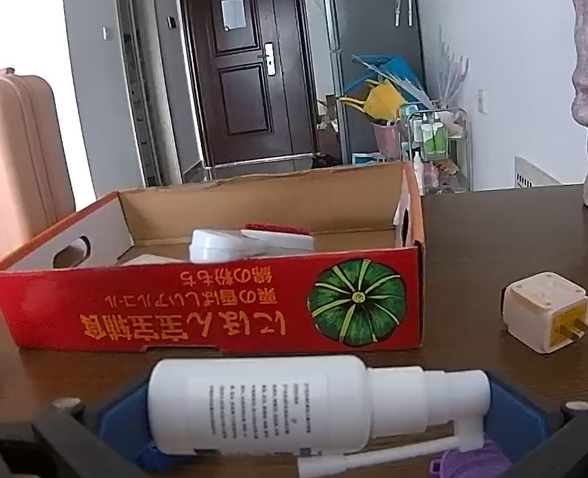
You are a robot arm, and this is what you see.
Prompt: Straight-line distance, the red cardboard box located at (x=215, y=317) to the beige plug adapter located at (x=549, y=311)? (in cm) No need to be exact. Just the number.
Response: 20

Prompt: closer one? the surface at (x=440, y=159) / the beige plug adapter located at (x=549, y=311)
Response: beige plug adapter located at (x=549, y=311)

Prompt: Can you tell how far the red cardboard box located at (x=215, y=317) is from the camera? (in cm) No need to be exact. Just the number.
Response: 31

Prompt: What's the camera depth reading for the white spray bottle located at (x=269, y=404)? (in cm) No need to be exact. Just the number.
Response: 11

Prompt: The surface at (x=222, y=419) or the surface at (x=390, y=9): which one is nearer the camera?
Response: surface at (x=222, y=419)

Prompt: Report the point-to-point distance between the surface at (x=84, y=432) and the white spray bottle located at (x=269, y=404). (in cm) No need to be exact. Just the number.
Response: 5

